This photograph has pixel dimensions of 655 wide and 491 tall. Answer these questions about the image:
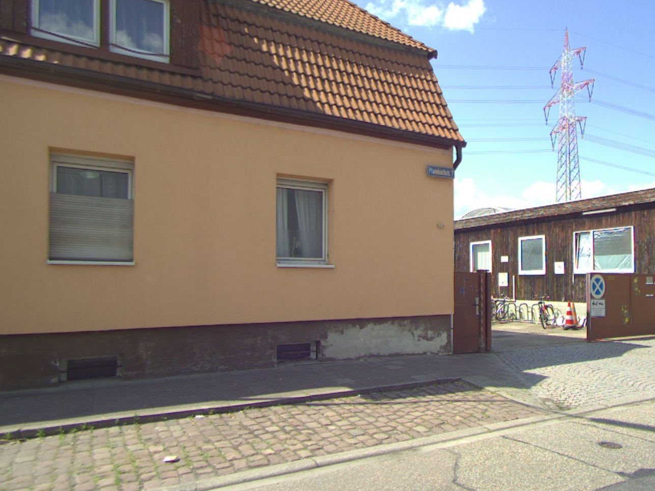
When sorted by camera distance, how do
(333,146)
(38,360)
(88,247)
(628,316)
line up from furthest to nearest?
1. (628,316)
2. (333,146)
3. (88,247)
4. (38,360)

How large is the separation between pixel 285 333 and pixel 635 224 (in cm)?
1192

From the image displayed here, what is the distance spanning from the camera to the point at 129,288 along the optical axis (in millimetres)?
7390

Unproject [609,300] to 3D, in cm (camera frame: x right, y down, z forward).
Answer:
(739, 137, 1235)

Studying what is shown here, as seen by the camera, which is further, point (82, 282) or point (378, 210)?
point (378, 210)

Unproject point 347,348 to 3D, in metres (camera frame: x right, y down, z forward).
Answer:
(0.36, 1.75, 8.77)

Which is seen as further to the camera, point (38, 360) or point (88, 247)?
point (88, 247)

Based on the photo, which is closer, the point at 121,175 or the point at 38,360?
the point at 38,360

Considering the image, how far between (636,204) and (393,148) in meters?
9.65

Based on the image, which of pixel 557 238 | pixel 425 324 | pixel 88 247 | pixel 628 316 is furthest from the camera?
pixel 557 238

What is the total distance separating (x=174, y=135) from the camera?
7747 millimetres

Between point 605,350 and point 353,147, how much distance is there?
21.4 ft

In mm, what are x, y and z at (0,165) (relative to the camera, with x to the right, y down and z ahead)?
(-4058, -951, 6857)

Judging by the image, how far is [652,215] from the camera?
13.9 metres

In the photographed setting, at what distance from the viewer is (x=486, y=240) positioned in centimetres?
2046

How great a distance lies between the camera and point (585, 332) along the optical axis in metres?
12.0

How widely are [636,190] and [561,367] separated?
29.5ft

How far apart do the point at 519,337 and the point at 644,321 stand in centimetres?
400

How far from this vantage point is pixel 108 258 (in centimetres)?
727

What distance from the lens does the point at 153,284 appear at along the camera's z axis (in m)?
7.52

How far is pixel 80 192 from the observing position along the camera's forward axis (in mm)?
7683

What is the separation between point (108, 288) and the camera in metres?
7.28

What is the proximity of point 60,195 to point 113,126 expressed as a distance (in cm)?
115
